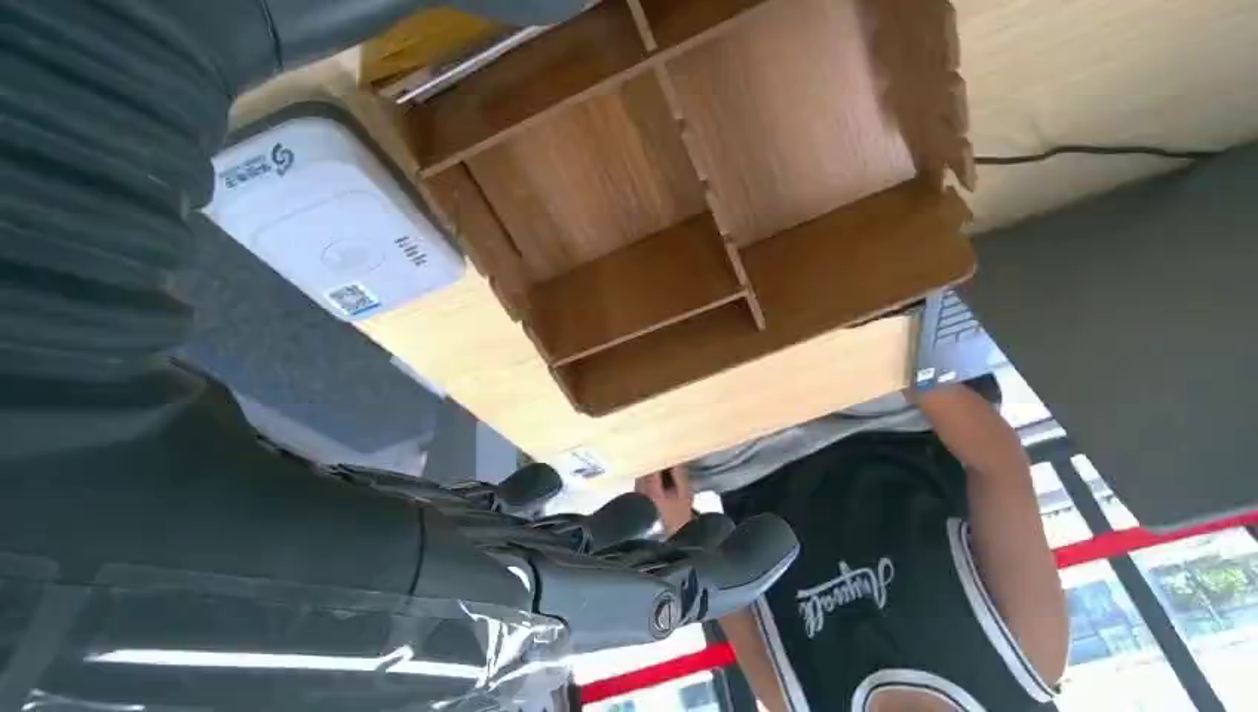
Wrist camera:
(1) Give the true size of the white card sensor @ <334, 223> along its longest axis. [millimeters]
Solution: Around 122 millimeters
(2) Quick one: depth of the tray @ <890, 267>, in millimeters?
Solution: Around 278 millimeters
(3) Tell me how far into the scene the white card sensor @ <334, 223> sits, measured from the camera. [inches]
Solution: Around 12 inches
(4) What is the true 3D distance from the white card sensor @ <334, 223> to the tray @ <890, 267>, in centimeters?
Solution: Around 26 centimeters
